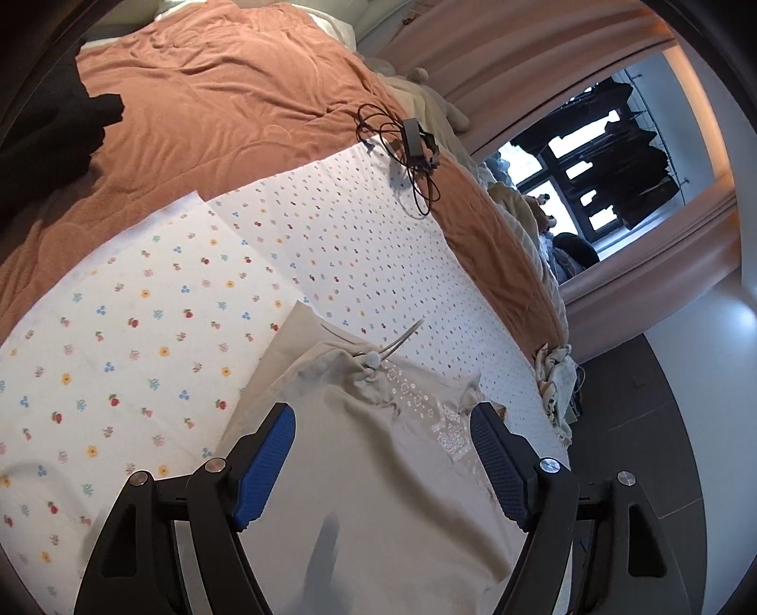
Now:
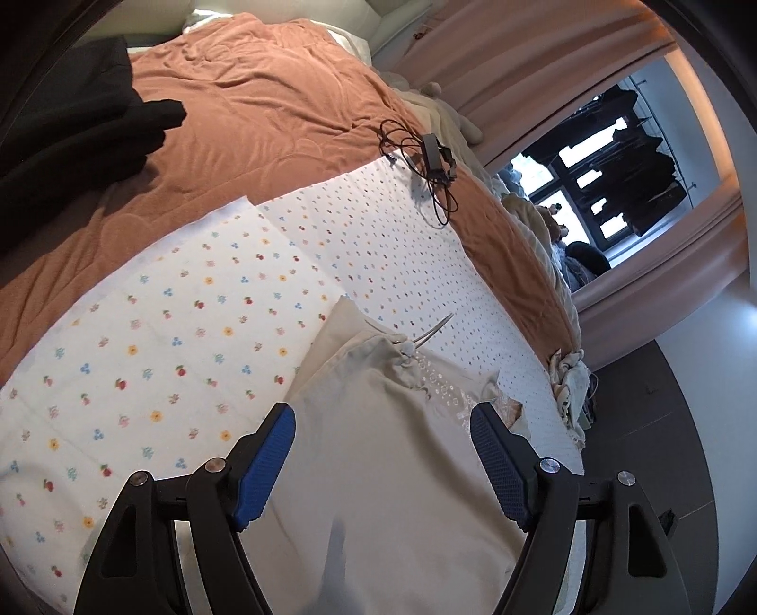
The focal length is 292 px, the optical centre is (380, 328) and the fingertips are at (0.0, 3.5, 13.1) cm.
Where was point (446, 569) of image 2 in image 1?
[415, 596]
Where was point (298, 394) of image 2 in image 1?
[241, 422]
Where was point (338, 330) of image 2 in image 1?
[290, 344]
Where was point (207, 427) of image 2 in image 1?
[143, 461]
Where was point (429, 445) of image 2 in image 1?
[396, 469]
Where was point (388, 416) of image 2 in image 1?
[348, 439]
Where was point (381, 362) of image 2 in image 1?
[341, 378]
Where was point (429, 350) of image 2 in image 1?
[401, 357]
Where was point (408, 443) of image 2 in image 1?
[372, 468]
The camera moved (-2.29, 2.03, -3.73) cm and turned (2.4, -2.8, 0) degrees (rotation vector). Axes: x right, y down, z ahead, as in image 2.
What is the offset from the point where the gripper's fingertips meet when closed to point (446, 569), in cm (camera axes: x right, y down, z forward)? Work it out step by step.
Match in image 1: (415, 596)
Lens distortion: too large to triangulate
Depth by eye: about 21.4 cm
Right of the camera: about 6.7 cm
Down from the camera: about 24.3 cm
From the fingertips = (right, down, depth) - fingertips = (6.7, 24.3, 21.4) - (0.0, 3.5, 13.1) = (6.7, 20.8, 8.3) cm
Would closing now pinch that exact spot? no
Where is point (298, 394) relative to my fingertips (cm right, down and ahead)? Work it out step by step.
Match in image 1: (241, 422)
Lens distortion: too large to triangulate
Depth by eye: about 21.3 cm
Right of the camera: about -6.2 cm
Down from the camera: about 5.1 cm
From the fingertips = (right, down, depth) - fingertips = (-6.2, 5.1, 21.3) - (0.0, 3.5, 13.1) = (-6.2, 1.6, 8.2) cm
Would closing now pinch that exact spot? no
